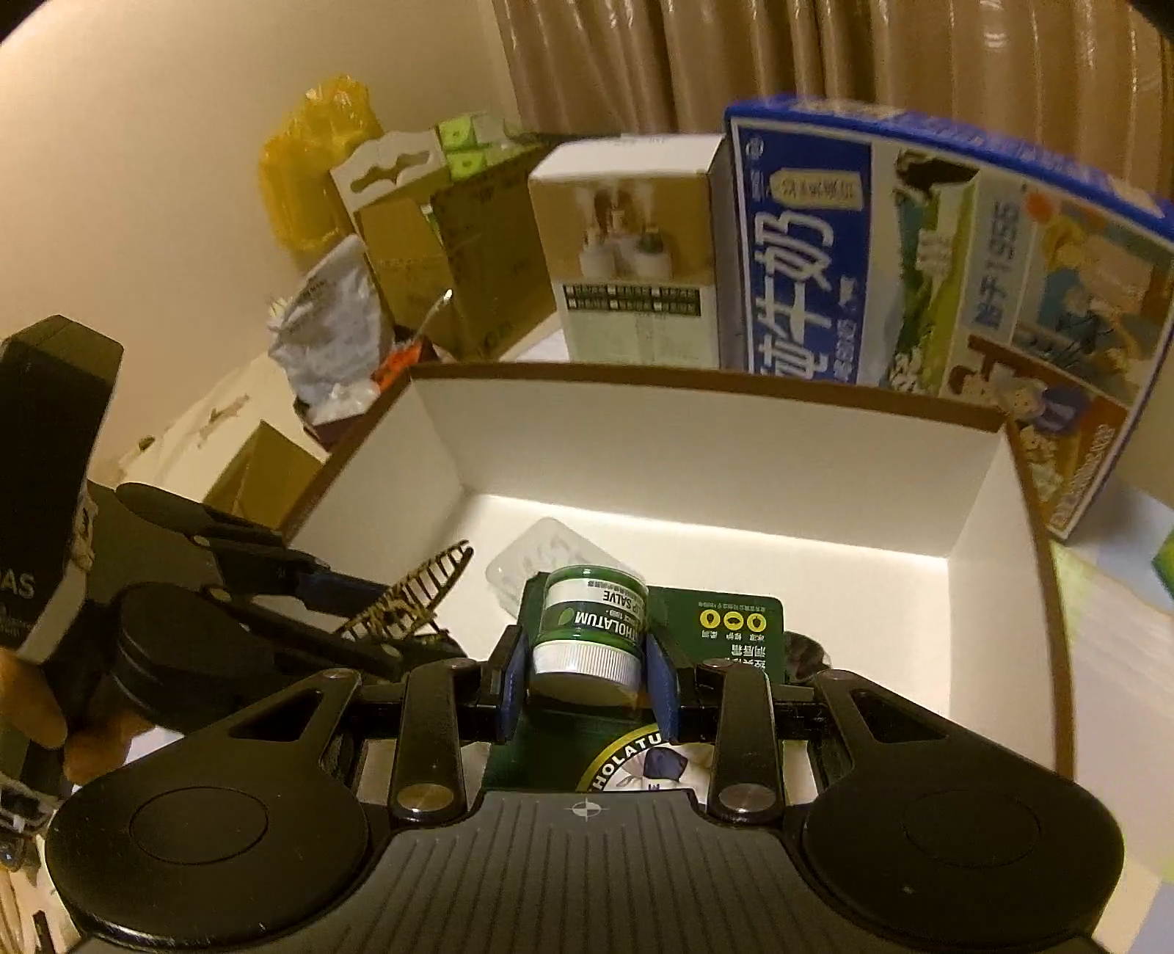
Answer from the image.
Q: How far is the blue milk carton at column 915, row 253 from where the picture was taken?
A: 9.3 in
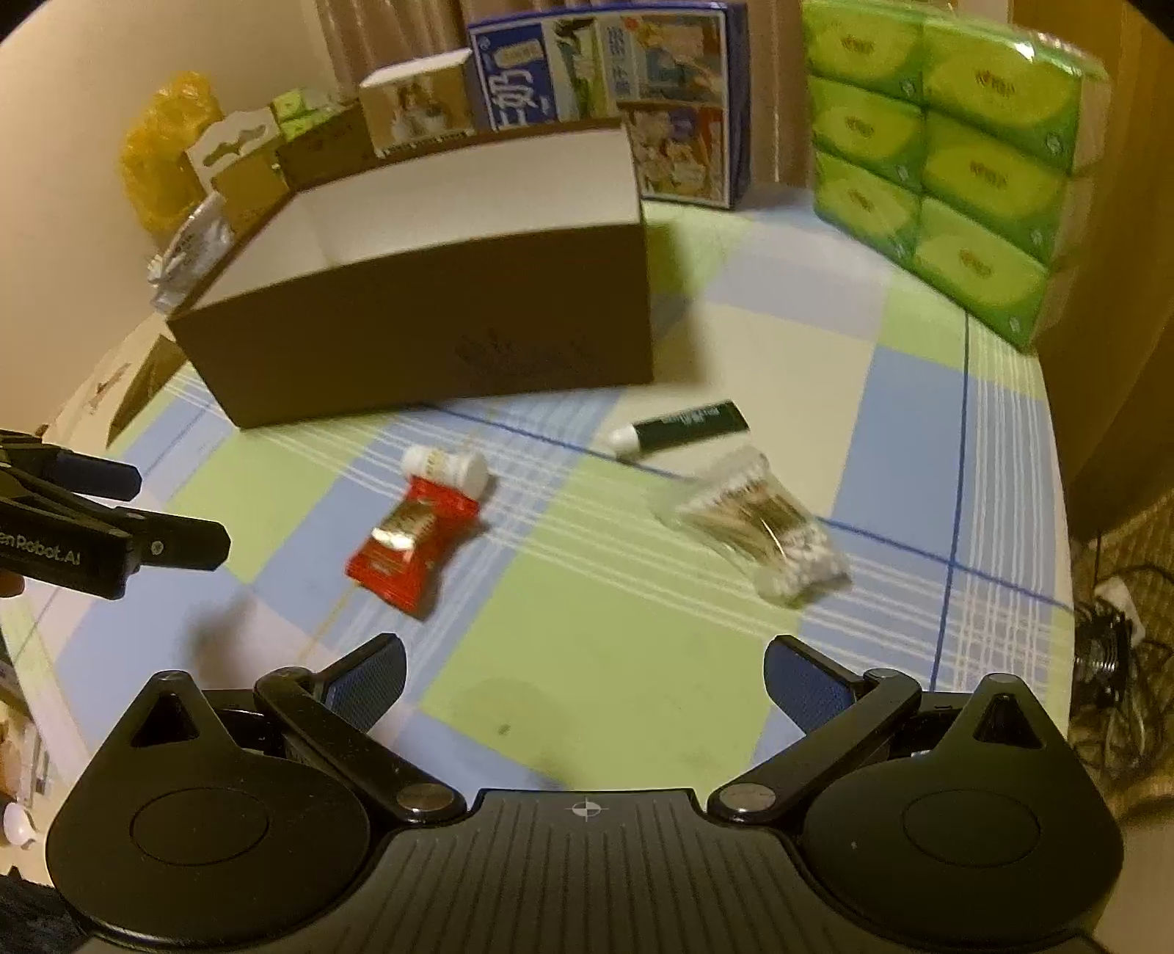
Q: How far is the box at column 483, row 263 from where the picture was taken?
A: 10.8 in
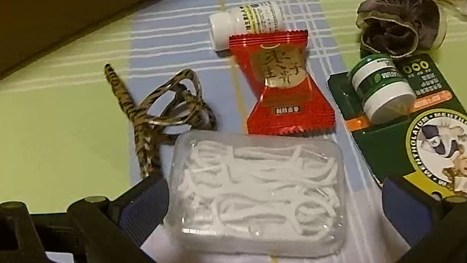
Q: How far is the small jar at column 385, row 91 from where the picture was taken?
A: 8.4 in
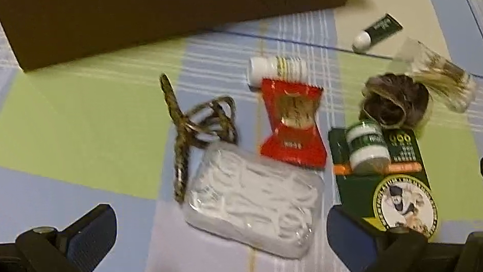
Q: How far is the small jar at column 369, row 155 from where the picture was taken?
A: 10.4 in
